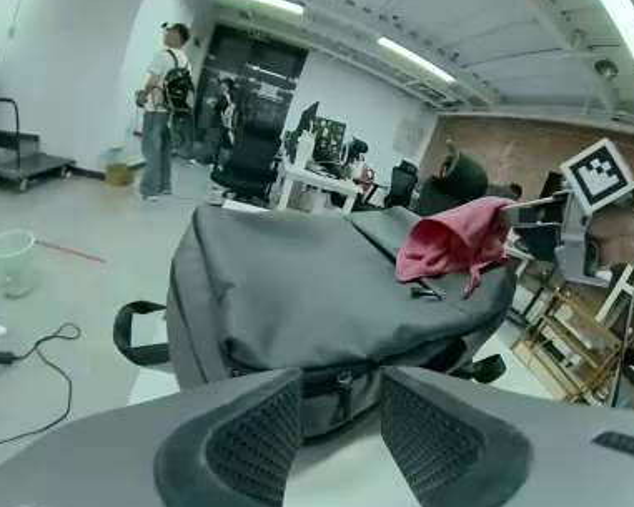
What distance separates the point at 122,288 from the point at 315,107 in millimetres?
1917

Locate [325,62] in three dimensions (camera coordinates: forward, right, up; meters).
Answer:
(4.209, 0.092, 3.752)

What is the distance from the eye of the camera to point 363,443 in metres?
0.210

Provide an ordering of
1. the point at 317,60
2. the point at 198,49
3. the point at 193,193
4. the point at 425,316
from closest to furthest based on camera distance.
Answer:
the point at 425,316 < the point at 193,193 < the point at 198,49 < the point at 317,60

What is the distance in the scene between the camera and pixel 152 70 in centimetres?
181.6

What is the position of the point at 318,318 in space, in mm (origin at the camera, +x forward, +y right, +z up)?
(197, 1, -52)

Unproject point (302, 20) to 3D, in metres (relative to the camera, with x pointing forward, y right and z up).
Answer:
(3.128, -0.324, 3.688)

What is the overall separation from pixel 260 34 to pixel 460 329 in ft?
17.705

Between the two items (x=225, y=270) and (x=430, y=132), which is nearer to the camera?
(x=225, y=270)

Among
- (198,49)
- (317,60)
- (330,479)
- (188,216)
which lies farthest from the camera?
(317,60)

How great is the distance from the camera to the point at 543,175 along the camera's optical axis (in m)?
2.440

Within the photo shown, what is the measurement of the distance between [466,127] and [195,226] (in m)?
5.265

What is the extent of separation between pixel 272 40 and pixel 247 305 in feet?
18.529

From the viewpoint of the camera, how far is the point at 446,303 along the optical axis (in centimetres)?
27.6

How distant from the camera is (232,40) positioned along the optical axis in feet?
12.663

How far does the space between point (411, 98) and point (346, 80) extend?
1.453 metres

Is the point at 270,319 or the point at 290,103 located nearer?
the point at 270,319

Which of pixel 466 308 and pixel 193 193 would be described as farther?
pixel 193 193

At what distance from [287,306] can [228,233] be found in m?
0.120

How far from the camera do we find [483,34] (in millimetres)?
1946

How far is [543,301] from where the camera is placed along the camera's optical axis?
7.174ft

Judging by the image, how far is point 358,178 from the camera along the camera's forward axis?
275.7cm

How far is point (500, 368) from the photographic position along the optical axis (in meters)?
0.302
